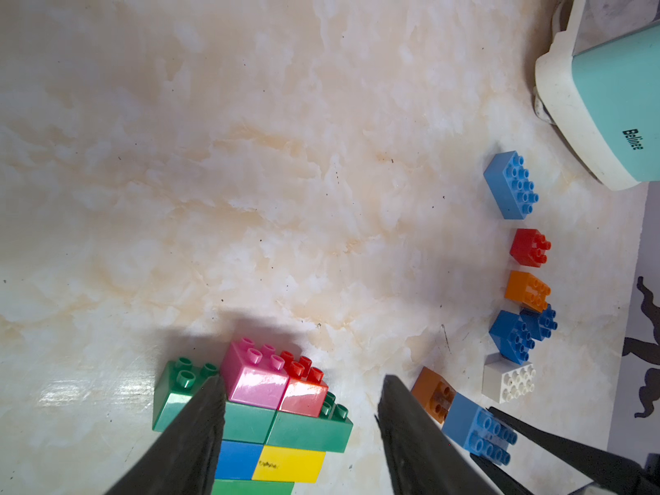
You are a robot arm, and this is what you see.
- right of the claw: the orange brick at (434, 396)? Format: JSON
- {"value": true}
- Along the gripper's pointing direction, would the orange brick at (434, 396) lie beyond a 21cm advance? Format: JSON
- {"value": false}
